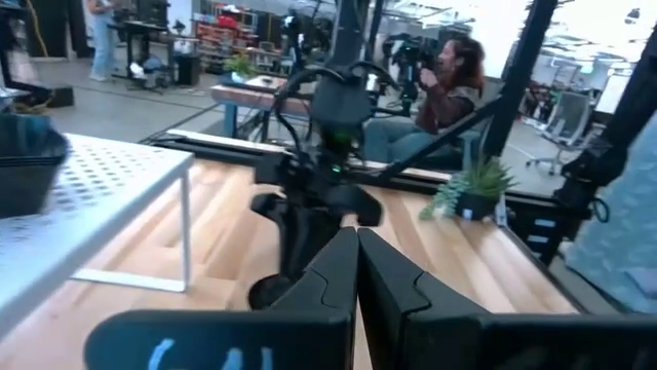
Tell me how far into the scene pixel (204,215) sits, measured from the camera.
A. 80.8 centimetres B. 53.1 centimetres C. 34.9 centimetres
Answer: B
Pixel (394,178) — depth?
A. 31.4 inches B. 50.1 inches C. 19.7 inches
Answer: A
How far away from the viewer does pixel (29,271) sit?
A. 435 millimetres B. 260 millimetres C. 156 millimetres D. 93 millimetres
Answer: C
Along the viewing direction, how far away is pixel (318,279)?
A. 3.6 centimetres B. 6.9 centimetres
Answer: B
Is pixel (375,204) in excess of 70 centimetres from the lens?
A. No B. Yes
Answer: A
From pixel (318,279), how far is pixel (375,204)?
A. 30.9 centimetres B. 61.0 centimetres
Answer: A
